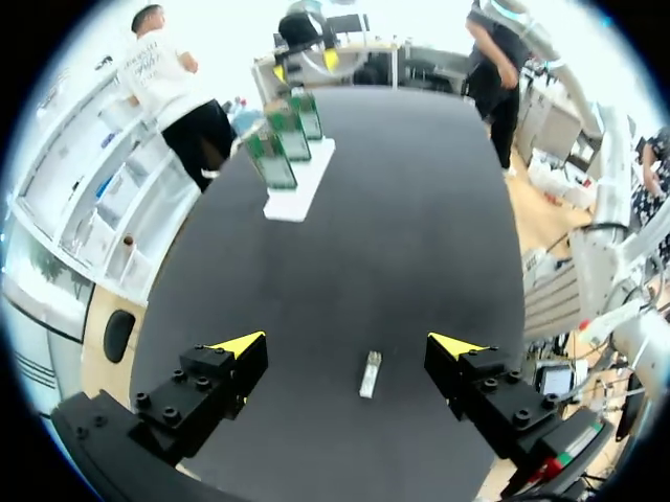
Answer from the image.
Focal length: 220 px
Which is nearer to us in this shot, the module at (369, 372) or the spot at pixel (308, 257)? The module at (369, 372).
